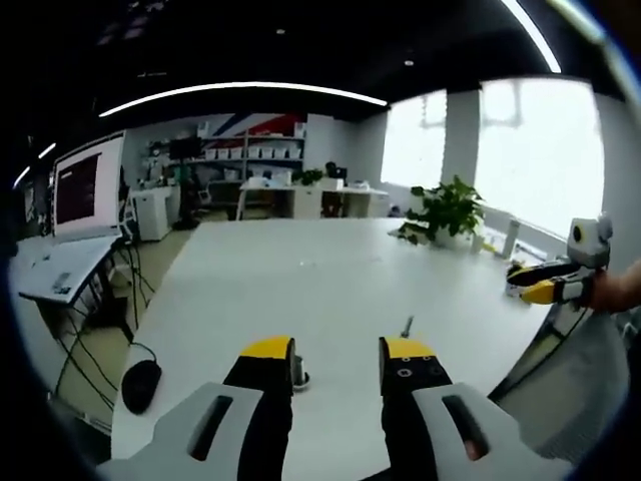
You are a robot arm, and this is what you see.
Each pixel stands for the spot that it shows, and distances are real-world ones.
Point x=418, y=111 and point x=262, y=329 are 4.17 m apart.
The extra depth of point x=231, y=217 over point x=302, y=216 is 0.65 m.
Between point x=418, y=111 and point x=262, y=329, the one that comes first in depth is point x=262, y=329.
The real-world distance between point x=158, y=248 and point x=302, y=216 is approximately 2.33 m.
